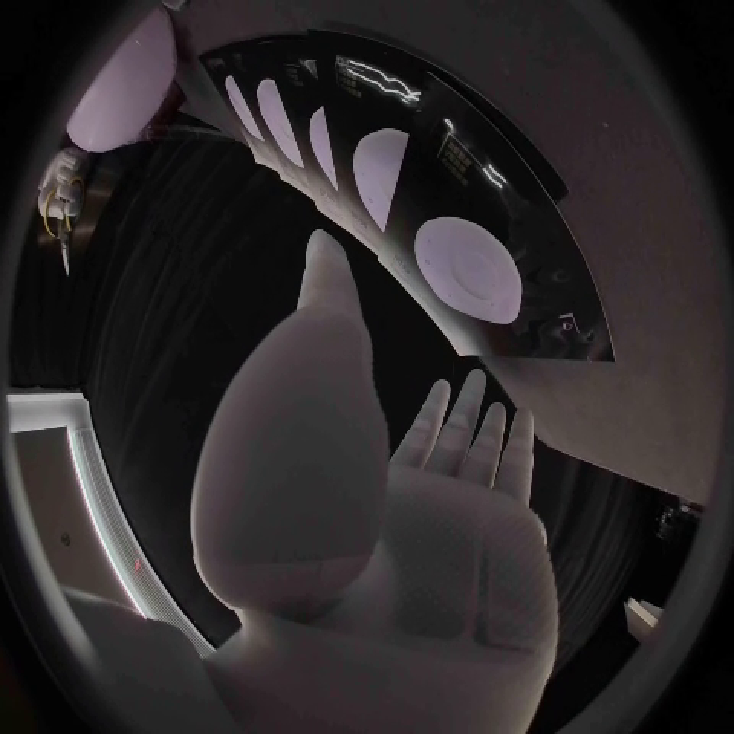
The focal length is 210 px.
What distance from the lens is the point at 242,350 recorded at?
57.5 centimetres

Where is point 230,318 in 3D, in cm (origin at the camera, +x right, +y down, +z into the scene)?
(-45.1, -12.7, 57.6)

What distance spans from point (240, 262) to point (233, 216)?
170mm

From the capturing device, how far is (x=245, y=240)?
0.577m

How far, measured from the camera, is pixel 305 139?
14.2cm

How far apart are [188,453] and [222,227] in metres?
0.682

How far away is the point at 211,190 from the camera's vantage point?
576 millimetres

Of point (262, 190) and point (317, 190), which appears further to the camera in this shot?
point (262, 190)

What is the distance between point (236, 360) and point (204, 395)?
6.86 inches

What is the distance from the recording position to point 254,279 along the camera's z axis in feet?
1.889

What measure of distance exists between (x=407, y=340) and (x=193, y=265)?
80.7cm

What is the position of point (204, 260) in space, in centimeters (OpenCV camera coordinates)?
(-60.4, -31.3, 57.7)

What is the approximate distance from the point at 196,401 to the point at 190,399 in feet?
0.111

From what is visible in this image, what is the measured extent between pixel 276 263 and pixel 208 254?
11.88 inches

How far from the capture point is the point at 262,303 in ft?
1.887

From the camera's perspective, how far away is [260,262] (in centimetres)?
57.6

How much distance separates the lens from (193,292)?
0.577m

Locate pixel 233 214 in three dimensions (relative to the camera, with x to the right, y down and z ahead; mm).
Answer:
(-492, -443, 577)

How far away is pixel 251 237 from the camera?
1.892 feet
